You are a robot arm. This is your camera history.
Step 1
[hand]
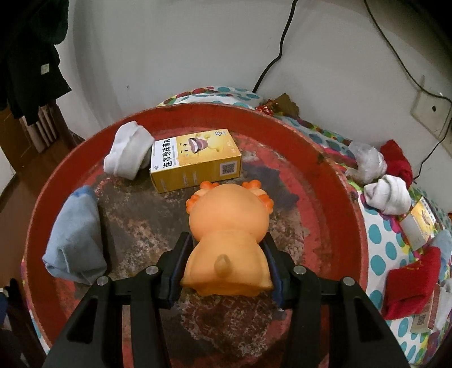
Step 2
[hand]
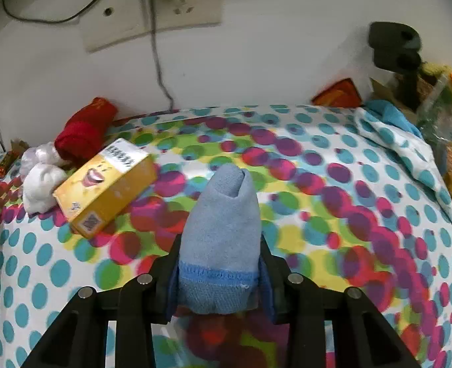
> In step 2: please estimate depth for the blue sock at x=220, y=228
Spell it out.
Ninety-three millimetres
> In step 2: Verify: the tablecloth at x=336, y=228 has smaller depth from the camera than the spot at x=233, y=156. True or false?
True
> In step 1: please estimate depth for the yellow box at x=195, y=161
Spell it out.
One hundred fifty-three millimetres
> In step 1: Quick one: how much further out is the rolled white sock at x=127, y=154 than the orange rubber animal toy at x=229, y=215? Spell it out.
Fifty-two millimetres
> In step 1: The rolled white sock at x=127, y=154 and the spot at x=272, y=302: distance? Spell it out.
One hundred eighty-two millimetres
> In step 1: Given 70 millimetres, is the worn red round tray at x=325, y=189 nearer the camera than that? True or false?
False
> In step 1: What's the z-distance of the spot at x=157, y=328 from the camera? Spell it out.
Forty-four millimetres
